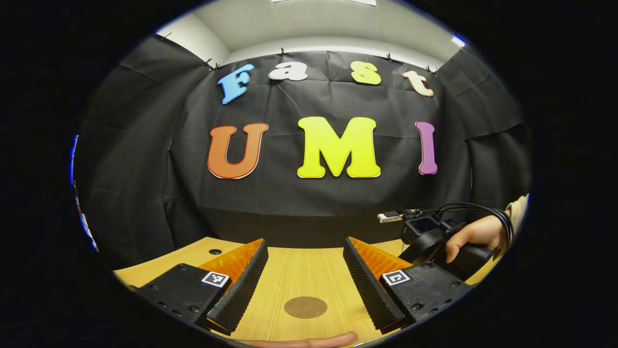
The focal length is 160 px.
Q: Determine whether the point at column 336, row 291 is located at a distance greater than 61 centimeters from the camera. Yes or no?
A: no
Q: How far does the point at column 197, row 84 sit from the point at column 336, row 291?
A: 120.9 centimeters
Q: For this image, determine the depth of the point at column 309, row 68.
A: 65.7 centimeters
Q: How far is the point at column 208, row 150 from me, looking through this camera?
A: 59.7 centimeters
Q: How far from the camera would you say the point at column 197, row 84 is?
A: 56.7 centimeters
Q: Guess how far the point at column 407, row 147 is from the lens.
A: 58.5 centimeters
